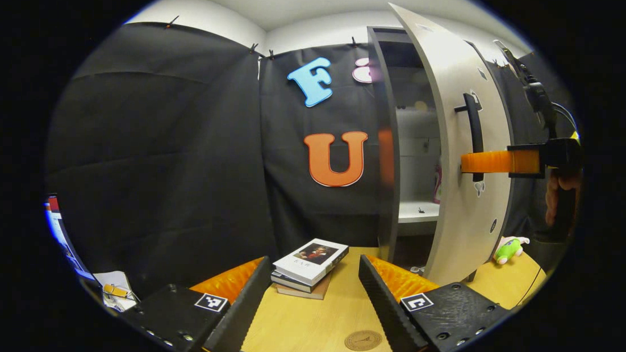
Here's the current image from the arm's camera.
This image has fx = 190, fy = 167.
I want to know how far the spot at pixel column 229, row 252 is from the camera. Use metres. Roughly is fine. About 0.72 m.
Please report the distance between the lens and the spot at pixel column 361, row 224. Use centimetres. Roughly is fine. About 95 cm.
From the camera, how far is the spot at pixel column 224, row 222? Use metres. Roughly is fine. About 0.72 m.
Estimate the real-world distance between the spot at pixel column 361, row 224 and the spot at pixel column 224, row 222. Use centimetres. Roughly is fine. About 71 cm.
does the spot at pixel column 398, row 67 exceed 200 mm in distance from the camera Yes.
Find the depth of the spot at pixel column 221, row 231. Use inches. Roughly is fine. About 28 in.
